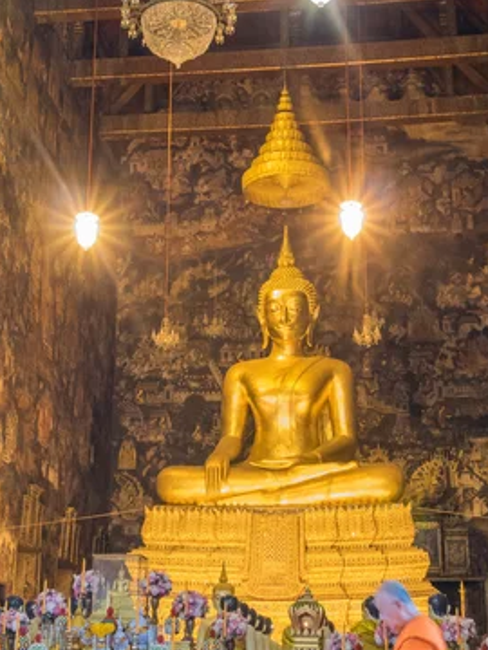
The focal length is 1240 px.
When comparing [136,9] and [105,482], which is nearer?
[136,9]

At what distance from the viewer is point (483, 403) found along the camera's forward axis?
13.4 m

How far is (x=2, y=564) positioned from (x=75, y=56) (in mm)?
5578

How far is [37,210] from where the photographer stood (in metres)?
11.5

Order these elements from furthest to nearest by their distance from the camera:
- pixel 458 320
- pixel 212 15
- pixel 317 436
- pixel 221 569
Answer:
1. pixel 458 320
2. pixel 317 436
3. pixel 221 569
4. pixel 212 15

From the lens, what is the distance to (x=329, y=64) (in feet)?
40.7

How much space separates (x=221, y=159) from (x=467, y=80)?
2939mm

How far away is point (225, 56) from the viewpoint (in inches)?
503

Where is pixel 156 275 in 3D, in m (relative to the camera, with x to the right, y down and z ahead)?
(-1.02, -0.58, 14.33)

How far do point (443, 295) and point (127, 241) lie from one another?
12.1 ft

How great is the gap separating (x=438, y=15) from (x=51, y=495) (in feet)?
21.9

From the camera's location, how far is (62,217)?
12332mm

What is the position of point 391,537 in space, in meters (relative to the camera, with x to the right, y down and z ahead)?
(1.12, 1.62, 9.45)

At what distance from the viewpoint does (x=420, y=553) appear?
9.30 m

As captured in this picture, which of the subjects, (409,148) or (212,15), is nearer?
(212,15)

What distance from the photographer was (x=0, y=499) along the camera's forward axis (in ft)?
33.5

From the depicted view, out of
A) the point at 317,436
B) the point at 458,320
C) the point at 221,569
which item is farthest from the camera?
the point at 458,320

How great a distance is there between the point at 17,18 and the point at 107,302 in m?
3.90

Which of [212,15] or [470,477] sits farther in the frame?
[470,477]

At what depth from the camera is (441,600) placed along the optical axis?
6853 mm

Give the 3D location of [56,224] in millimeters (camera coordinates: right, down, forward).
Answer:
(-1842, -987, 12158)

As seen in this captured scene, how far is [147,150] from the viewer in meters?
14.7

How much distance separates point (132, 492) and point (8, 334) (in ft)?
12.4
